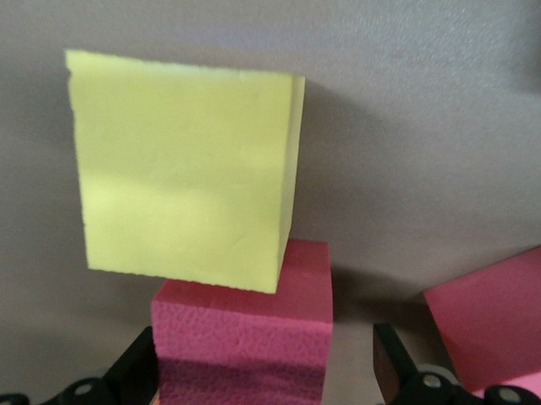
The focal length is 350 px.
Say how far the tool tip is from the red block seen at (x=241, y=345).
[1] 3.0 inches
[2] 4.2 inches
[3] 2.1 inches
[3] 2.1 inches
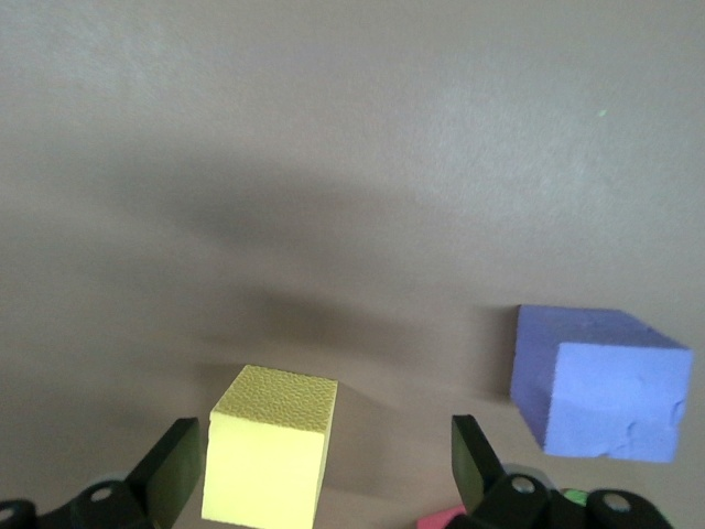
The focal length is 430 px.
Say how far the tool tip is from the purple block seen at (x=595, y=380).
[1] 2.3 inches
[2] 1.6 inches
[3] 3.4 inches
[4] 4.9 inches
[4] 4.9 inches
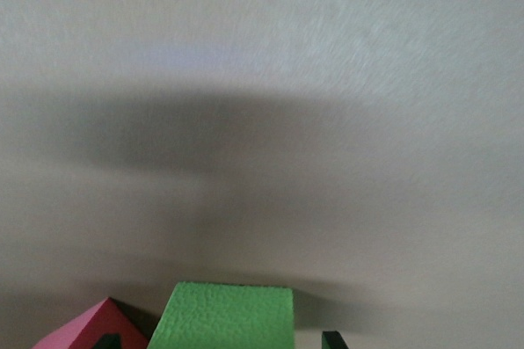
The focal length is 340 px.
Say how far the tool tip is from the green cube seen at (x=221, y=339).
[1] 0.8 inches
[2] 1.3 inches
[2] 1.3 inches
